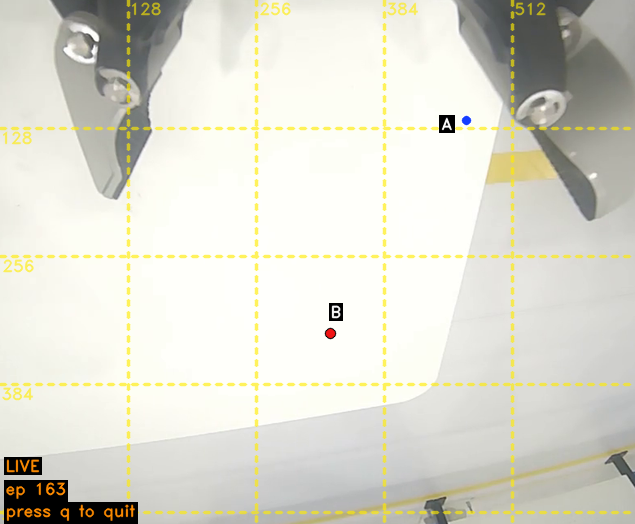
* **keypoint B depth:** 444 millimeters
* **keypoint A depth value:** 298 millimeters
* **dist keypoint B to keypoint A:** 262 millimeters
